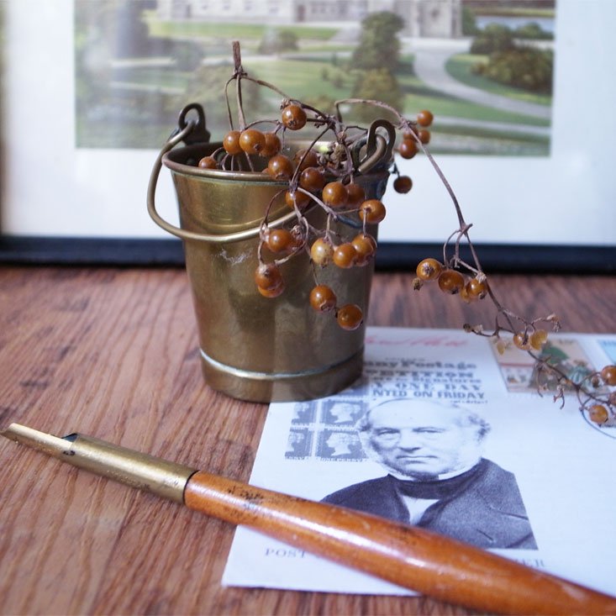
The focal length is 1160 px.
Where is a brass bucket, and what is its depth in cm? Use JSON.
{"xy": [230, 262], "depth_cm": 31.2}
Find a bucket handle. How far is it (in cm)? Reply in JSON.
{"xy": [255, 231], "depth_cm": 29.2}
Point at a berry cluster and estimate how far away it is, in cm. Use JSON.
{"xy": [312, 190], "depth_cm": 29.0}
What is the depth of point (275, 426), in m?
0.313
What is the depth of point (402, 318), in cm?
40.1
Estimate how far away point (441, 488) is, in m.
0.283
